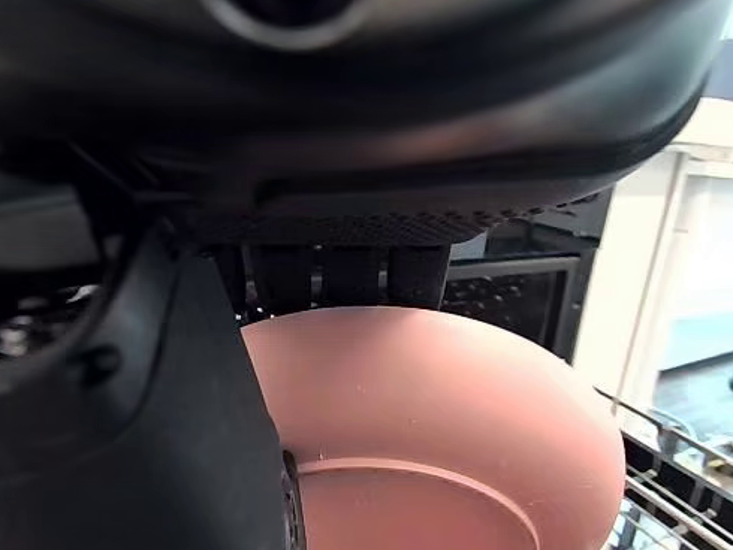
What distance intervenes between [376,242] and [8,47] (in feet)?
0.23

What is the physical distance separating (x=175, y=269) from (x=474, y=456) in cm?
10.8

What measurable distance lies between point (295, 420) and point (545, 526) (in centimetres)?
9.0

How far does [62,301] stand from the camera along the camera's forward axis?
5.0cm

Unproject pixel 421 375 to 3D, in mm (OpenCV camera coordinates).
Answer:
(15, 28, 125)

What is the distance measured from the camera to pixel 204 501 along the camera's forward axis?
0.06 metres

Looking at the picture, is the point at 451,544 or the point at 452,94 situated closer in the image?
the point at 452,94

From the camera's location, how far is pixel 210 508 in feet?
0.20

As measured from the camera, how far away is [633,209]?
18.75 inches

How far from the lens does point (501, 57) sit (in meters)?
0.05

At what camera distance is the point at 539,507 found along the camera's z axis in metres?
0.14

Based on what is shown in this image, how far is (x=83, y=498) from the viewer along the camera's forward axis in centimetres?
4.8

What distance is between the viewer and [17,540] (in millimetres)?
48

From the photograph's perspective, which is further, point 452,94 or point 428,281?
point 428,281

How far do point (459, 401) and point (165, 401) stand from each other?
0.09m

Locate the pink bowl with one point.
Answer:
[436, 452]

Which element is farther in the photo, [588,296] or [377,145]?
[588,296]

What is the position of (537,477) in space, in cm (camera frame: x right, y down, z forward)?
(5.2, 6.2, 14.1)
